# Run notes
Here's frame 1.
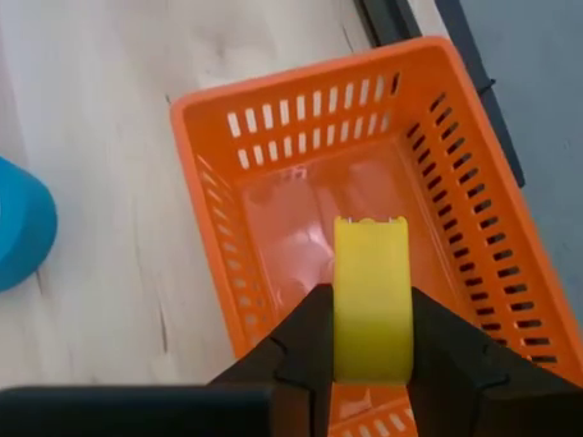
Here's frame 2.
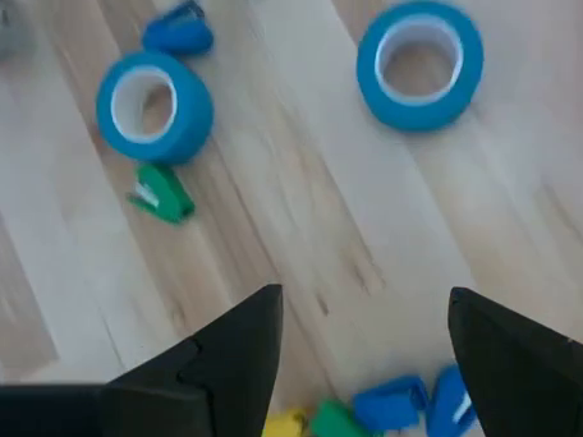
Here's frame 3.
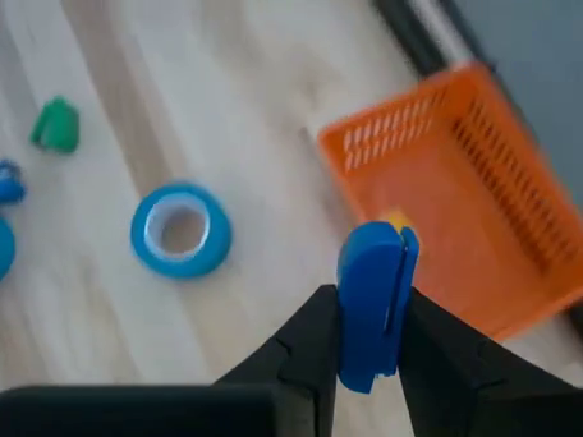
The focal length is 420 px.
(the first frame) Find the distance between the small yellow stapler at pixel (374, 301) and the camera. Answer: 9 cm
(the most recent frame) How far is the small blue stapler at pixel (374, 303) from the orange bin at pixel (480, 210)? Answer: 22 cm
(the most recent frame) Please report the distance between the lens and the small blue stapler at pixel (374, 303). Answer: 9 cm
